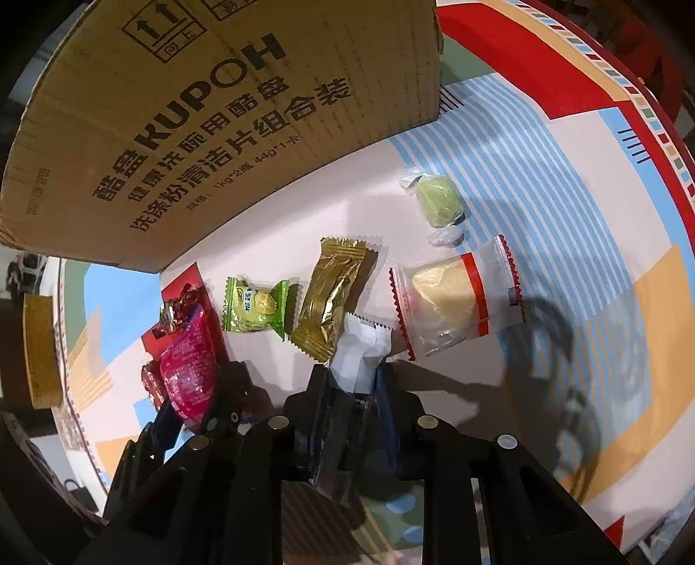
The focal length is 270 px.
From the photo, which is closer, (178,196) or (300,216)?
(178,196)

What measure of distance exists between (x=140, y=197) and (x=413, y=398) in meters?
0.152

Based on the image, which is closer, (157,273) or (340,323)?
(340,323)

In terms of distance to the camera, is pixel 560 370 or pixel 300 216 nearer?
pixel 560 370

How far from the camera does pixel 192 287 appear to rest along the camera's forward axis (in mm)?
151

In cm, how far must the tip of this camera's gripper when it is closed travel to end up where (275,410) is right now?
5.4

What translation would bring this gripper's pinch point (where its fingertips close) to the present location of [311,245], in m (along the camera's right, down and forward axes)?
(-0.023, -0.065, 0.012)

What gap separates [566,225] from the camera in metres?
0.105

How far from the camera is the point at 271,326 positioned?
13.3 cm

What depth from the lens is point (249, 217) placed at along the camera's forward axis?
0.502 ft

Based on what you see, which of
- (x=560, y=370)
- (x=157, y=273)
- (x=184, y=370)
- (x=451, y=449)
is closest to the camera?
(x=451, y=449)

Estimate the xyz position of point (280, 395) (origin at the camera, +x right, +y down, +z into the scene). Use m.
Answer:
(-0.040, 0.054, 0.141)

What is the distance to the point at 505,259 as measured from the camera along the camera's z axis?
0.112m

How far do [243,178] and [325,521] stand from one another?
21.0cm

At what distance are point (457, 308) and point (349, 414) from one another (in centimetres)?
6.6

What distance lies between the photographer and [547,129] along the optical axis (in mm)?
107

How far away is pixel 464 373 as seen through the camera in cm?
11.7

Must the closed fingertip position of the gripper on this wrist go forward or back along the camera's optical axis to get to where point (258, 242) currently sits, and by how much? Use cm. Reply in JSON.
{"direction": "forward", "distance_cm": 2.1}

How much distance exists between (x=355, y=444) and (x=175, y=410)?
112 mm

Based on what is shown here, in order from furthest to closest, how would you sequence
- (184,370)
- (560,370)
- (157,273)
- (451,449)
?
1. (157,273)
2. (184,370)
3. (560,370)
4. (451,449)

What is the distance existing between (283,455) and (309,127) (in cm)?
13.0

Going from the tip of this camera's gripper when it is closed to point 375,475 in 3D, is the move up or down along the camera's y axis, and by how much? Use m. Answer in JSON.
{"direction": "down", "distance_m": 0.060}

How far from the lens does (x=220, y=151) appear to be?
0.096 meters

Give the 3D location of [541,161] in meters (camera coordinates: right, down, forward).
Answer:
(0.108, -0.079, 0.110)

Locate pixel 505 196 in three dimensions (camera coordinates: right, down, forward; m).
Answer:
(0.080, -0.053, 0.115)

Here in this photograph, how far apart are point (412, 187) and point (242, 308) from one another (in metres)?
0.111

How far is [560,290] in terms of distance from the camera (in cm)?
10.6
